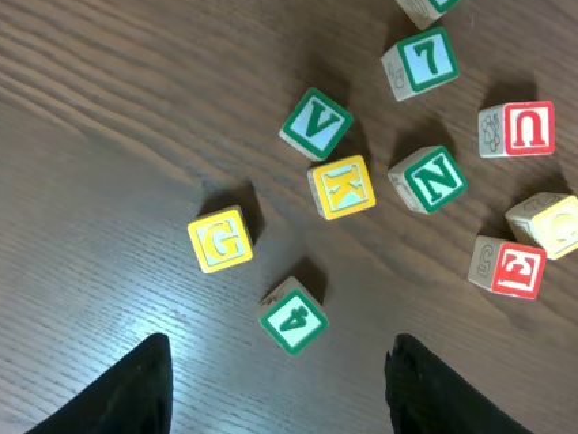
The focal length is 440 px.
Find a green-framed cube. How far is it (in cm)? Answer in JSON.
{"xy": [317, 125], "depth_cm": 24.6}
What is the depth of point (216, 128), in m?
0.273
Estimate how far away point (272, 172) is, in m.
0.277
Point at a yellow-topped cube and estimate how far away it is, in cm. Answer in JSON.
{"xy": [216, 230], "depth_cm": 24.7}
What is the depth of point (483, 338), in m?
0.291
